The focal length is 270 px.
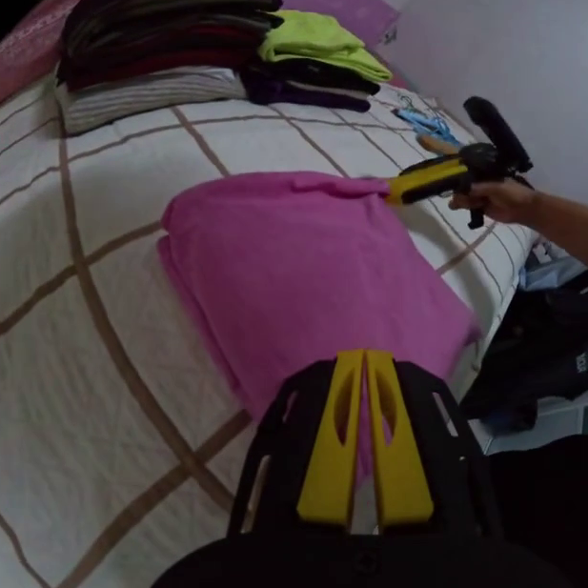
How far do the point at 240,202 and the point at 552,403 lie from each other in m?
1.870

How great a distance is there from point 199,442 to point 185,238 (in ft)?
0.544

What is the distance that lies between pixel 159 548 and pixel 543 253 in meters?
1.765

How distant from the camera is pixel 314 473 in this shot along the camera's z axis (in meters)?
0.063

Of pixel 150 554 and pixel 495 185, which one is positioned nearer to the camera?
pixel 150 554

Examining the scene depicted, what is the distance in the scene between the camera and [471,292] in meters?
0.417

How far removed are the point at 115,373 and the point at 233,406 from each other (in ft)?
0.338

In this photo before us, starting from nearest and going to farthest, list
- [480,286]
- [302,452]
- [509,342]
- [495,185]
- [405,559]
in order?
[405,559]
[302,452]
[495,185]
[480,286]
[509,342]

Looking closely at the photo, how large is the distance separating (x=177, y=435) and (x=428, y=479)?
185 millimetres

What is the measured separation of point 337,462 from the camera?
0.213ft

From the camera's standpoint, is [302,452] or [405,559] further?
[302,452]

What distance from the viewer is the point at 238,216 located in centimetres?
25.0

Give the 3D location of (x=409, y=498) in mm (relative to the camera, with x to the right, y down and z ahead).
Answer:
(28, 51, 49)

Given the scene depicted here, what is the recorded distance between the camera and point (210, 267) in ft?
0.720

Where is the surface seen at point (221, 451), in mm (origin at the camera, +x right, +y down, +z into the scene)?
(-60, 114, 178)

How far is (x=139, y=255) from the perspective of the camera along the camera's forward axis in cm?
24.8

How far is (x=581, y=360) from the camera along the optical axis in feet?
1.855

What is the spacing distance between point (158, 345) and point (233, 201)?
14.7 cm

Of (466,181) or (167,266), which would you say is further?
(466,181)

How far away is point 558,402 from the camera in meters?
0.948

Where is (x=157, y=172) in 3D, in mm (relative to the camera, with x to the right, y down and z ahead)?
(-179, -162, 318)

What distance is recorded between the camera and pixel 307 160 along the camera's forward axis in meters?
0.431

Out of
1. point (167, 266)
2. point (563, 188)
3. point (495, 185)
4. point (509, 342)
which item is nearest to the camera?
point (167, 266)
